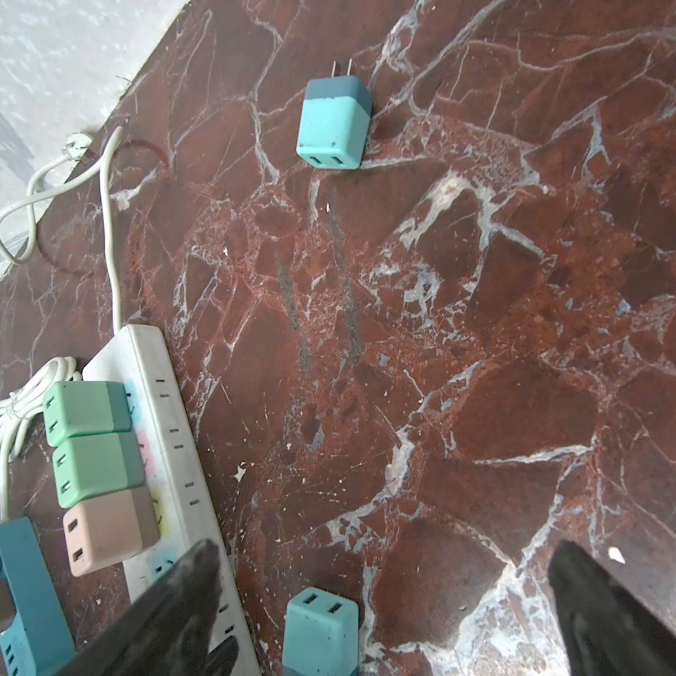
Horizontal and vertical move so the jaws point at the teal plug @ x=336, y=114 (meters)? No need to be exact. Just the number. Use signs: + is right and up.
-0.02, +0.10
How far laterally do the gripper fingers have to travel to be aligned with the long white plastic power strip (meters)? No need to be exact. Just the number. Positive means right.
-0.20
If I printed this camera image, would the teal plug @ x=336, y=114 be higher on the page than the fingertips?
yes
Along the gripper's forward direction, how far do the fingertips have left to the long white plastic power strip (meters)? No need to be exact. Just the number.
0.21
